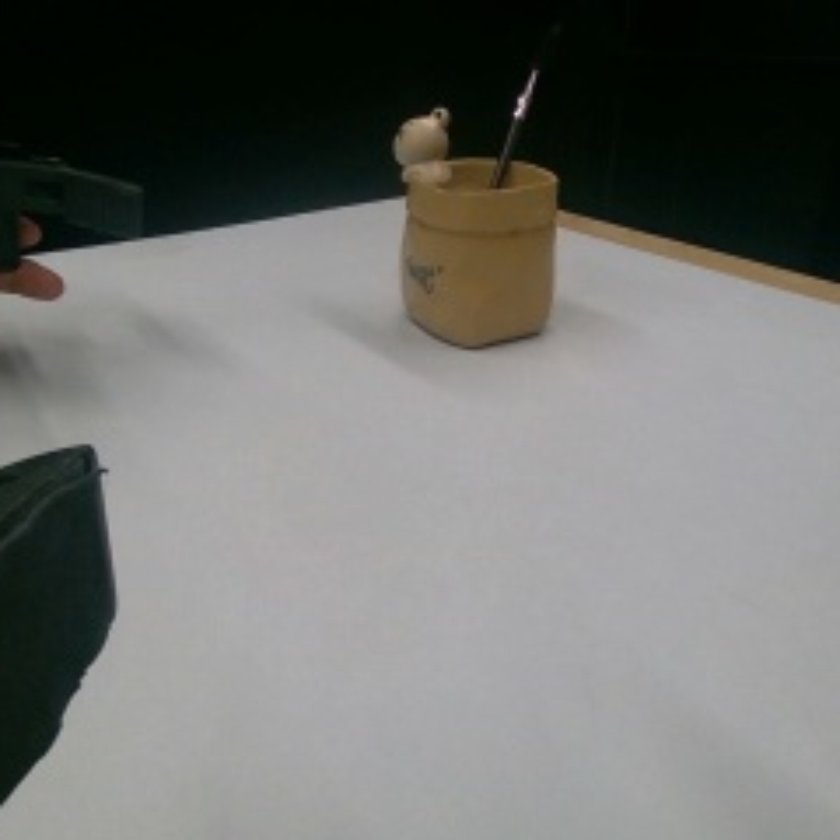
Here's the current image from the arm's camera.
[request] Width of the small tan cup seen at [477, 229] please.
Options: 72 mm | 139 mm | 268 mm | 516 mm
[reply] 72 mm
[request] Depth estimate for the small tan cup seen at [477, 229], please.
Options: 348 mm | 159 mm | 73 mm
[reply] 348 mm
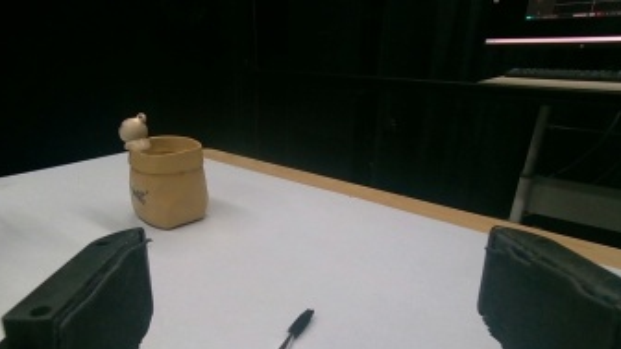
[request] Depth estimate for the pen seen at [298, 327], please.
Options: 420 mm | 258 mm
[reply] 258 mm
